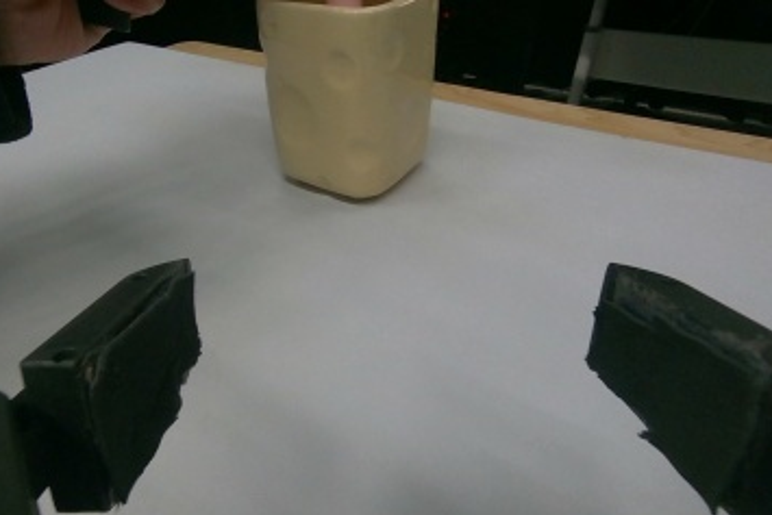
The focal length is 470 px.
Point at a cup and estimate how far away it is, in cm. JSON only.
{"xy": [351, 55], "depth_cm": 23.4}
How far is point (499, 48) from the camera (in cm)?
168.3
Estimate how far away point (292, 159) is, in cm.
29.8
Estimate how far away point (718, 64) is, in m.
1.324
